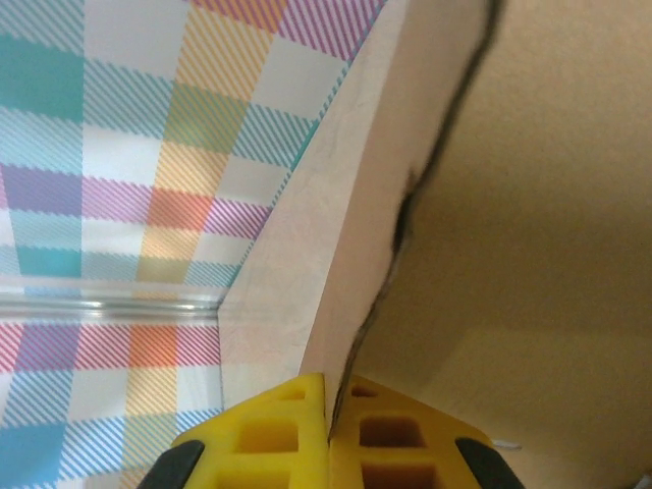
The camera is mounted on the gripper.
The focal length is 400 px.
### The point at <344, 84> is how far from the camera, in centimeters? Answer in a sentence.
From where the picture was taken, the point at <344, 84> is about 43.6 centimetres away.

### The point at <454, 467> is how far from the camera, in centimeters? Answer in a sentence.
From where the picture was taken, the point at <454, 467> is about 5.5 centimetres away.

### The point at <181, 120> is how far from the camera, in centimeters? Answer in a sentence.
From where the picture was taken, the point at <181, 120> is about 48.5 centimetres away.

### The point at <199, 224> is how far from the camera, in centimeters? Answer in a sentence.
From where the picture was taken, the point at <199, 224> is about 64.9 centimetres away.

### The point at <80, 26> is how far from the camera, in centimeters? Answer in a sentence.
From where the picture was taken, the point at <80, 26> is about 38.0 centimetres away.

### The point at <124, 86> is how far from the camera, in centimeters? Answer in a sentence.
From where the picture was taken, the point at <124, 86> is about 43.5 centimetres away.

